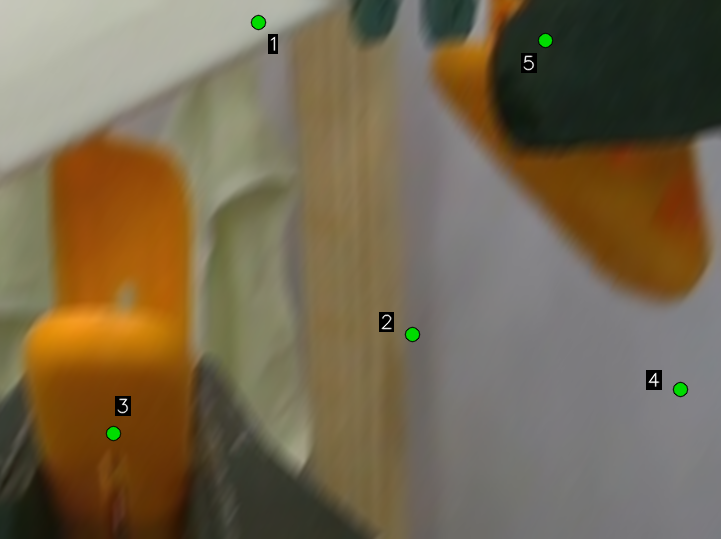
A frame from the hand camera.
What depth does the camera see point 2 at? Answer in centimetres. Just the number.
62.1
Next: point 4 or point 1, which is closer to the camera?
point 1
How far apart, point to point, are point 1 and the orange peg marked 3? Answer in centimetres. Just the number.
4.4
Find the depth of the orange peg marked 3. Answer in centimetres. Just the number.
10.1
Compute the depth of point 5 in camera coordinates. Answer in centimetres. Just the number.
11.4
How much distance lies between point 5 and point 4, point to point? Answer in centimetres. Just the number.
52.6
